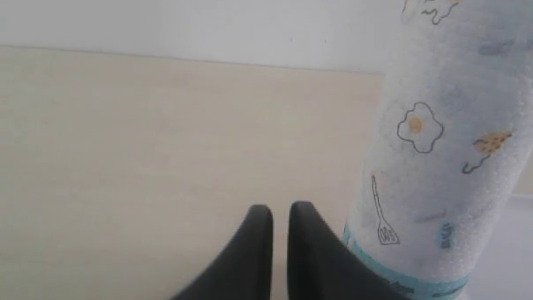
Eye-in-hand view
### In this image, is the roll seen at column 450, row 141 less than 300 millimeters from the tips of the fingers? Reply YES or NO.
YES

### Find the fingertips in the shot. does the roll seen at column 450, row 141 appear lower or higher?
higher

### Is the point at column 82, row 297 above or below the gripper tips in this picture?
below

